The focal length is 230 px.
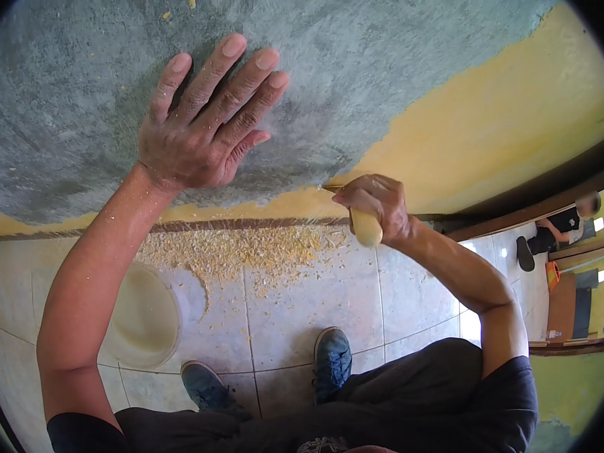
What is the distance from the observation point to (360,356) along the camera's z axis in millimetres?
592

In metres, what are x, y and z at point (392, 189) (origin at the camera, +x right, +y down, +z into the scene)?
(0.110, -0.045, 0.265)

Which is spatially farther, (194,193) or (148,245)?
(148,245)

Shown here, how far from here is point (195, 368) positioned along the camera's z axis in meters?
0.440

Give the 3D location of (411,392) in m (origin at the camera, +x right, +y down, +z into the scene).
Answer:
(0.145, 0.213, 0.218)

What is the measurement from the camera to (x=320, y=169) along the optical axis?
0.313 metres

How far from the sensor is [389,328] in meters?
0.634

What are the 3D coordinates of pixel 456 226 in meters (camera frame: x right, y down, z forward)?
(0.629, 0.000, 0.796)

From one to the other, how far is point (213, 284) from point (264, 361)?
241mm

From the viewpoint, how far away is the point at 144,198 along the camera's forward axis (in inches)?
7.11

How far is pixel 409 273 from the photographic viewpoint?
700 mm

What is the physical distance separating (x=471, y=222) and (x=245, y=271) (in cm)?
82.4

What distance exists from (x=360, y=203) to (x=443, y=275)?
6.98 inches

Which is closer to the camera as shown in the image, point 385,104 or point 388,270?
point 385,104

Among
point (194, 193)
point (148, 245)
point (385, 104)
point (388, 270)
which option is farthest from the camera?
point (388, 270)

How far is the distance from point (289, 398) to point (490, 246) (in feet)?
3.619

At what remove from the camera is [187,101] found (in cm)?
13.1

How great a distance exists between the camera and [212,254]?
555mm

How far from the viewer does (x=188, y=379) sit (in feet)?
1.397

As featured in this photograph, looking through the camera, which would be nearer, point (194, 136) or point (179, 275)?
point (194, 136)

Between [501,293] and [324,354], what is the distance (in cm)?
43.6

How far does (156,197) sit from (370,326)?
0.639 m

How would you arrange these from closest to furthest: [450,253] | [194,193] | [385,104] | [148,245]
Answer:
[385,104], [450,253], [194,193], [148,245]
